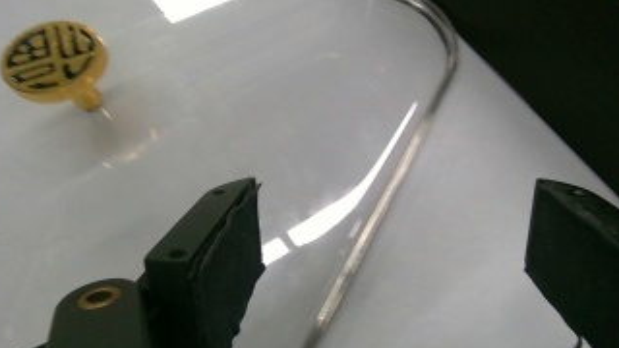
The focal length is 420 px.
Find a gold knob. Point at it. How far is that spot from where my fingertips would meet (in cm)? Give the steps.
Where the fingertips would meet: pixel (393, 211), depth: about 11.4 cm
Gold knob: pixel (53, 58), depth: about 14.2 cm
Ahead = object depth - fingertip depth = 14.2 - 11.4 = 2.8 cm
Right of the fingertips: about -11.4 cm
Down from the fingertips: about -5.0 cm
Straight-line distance = sqrt(ahead^2 + right^2 + down^2) = sqrt(2.8^2 + (-11.4)^2 + (-5.0)^2) = 12.8 cm
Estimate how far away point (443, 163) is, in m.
0.175
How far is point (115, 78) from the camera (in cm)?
18.6
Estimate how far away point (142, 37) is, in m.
0.196
